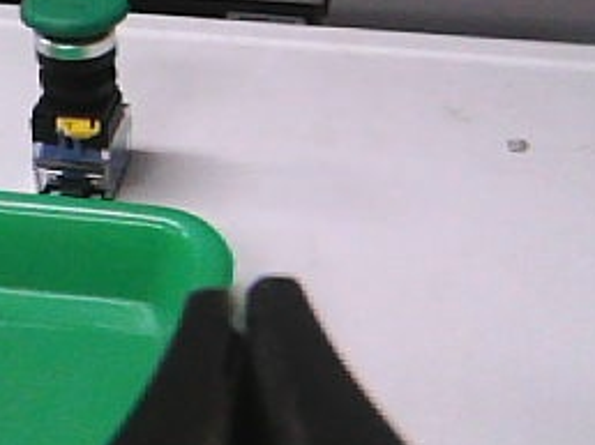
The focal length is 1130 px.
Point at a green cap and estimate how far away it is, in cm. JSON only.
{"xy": [72, 8], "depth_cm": 39.7}
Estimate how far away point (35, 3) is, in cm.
39.9
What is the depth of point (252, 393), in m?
0.090
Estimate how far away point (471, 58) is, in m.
0.524
